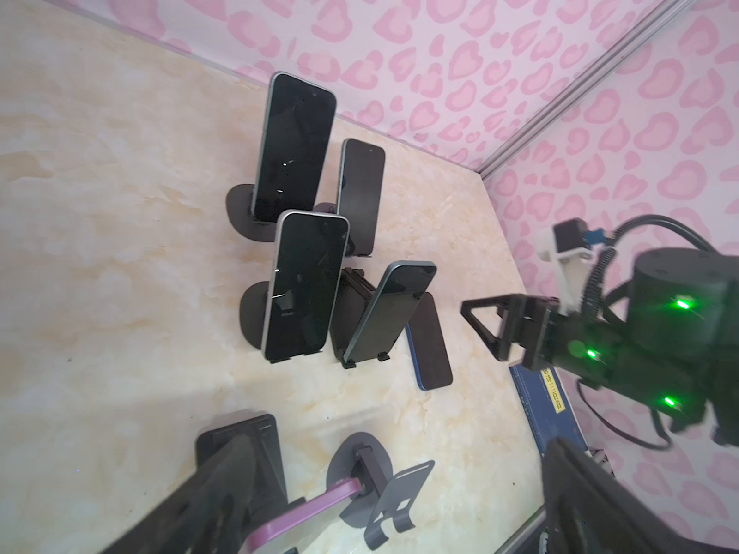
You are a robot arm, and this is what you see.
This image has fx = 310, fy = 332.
How far is the phone displaced sideways from the gripper fingers? I need it in cm. No need to be exact. Use signs: + is right. 6
The phone — how far ahead of the fingertips along the approach axis? I need it in cm. No need to be exact. 33
